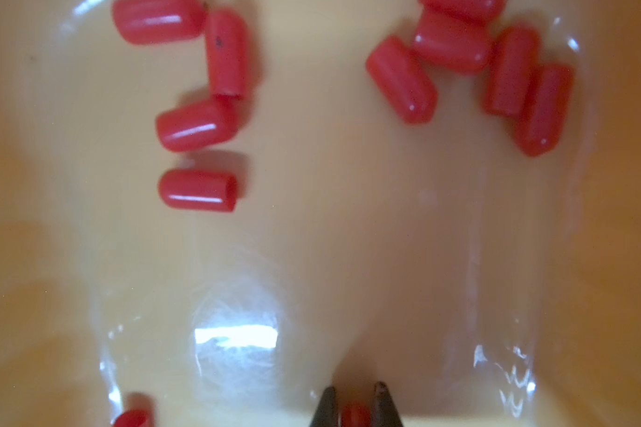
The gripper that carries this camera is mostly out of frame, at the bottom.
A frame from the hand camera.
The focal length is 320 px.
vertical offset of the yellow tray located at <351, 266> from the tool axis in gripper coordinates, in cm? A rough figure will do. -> 4 cm up
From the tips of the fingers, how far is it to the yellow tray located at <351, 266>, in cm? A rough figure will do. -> Roughly 4 cm
